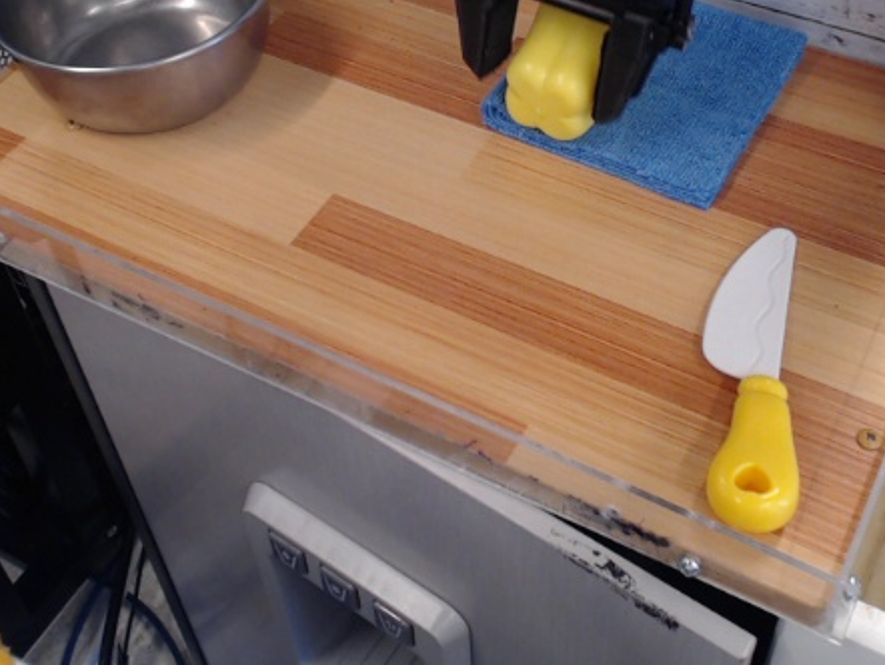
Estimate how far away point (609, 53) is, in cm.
44.7
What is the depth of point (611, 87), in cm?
45.5
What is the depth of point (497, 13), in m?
0.477
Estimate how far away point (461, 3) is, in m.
0.468
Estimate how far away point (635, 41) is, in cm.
43.9
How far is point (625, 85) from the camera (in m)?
0.451
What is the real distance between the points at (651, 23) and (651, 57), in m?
0.035
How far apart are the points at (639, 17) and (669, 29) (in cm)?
1.3
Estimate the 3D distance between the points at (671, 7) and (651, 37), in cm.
1.8
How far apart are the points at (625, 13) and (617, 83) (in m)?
0.027
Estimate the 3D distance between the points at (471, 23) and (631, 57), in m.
0.067
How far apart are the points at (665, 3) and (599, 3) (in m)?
0.024
